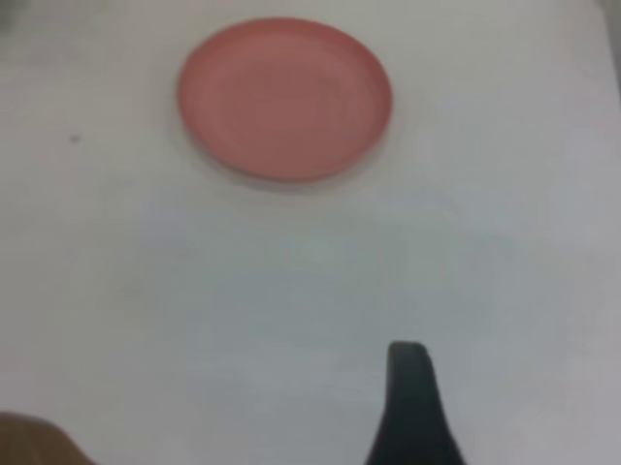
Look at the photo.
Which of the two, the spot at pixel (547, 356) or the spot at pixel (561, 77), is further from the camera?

The spot at pixel (561, 77).

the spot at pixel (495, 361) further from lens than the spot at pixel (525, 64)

No.

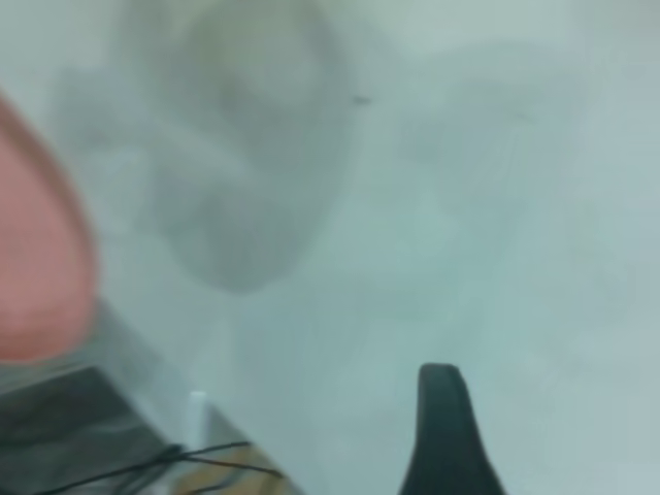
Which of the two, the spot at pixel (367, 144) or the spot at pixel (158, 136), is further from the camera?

The spot at pixel (158, 136).

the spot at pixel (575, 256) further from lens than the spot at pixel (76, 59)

No.

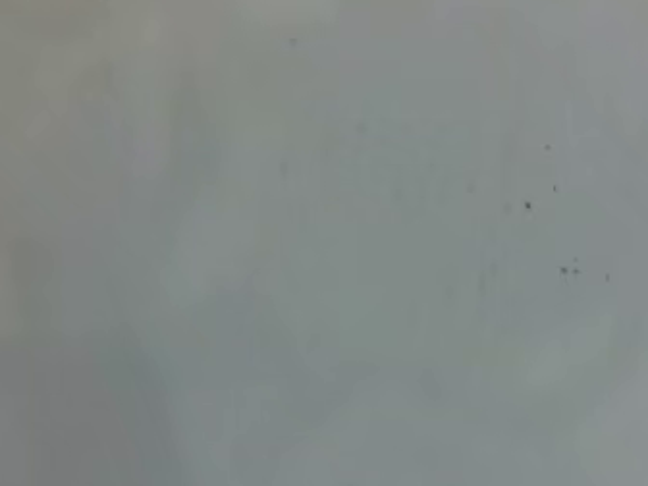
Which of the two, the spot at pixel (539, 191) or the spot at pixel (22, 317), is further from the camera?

The spot at pixel (22, 317).

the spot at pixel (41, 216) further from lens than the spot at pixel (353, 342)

Yes.

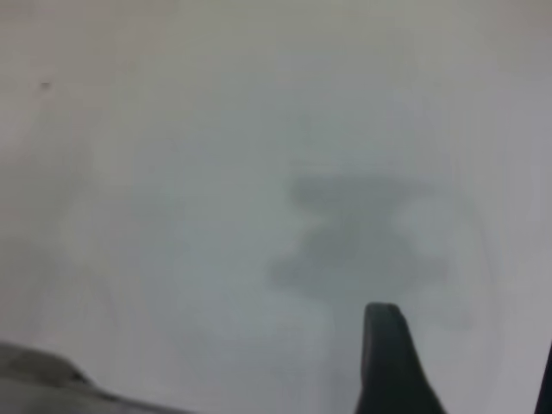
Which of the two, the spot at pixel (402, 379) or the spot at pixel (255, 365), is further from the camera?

The spot at pixel (255, 365).

